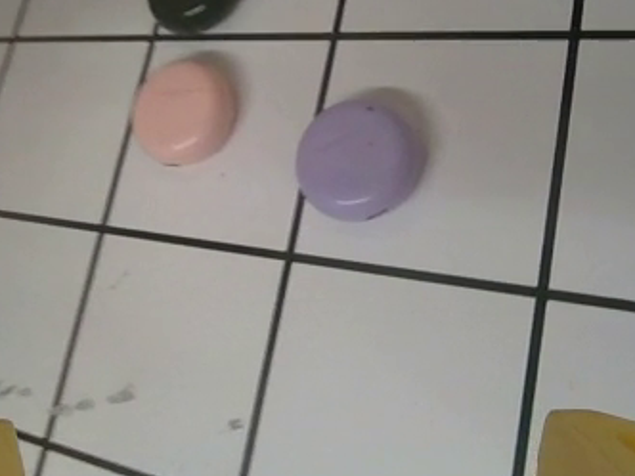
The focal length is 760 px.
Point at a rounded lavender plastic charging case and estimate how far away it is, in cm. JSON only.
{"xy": [362, 157], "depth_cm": 29.0}
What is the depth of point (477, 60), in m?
0.30
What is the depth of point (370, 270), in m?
0.29
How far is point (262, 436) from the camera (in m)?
0.29
